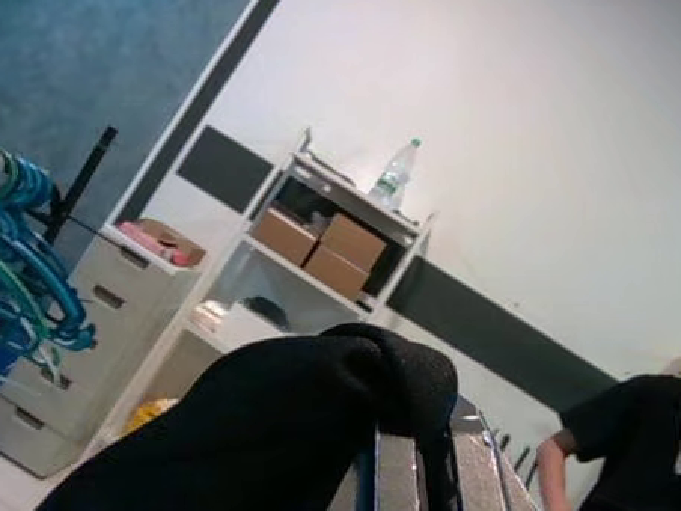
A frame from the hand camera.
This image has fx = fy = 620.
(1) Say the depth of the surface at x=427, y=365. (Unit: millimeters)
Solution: The camera is 98 millimeters from the surface at x=427, y=365.
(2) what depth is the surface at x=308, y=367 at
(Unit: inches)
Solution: Maybe 4.0 inches.
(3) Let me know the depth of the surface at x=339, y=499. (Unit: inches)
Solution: Maybe 3.1 inches.
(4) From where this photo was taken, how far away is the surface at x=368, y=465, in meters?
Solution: About 0.083 meters from the camera.
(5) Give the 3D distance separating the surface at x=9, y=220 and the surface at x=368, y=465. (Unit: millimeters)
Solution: Estimated: 723 millimeters.
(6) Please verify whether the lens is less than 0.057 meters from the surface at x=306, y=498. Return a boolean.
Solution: False
